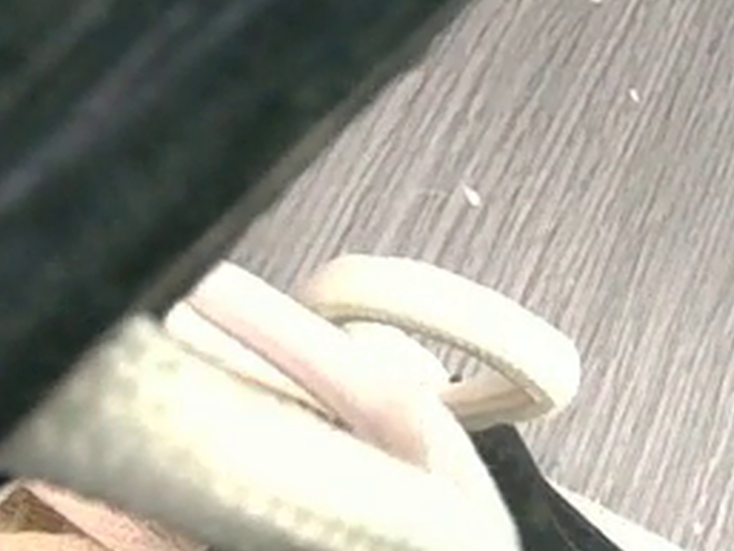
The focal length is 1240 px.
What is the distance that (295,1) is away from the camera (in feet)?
0.091

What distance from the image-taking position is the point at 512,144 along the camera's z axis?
250mm

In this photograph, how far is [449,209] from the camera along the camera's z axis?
0.787 feet

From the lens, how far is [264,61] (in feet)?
0.092

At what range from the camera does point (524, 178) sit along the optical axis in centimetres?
24.8

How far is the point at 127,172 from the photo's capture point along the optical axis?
1.10 inches

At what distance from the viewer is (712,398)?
0.248 m
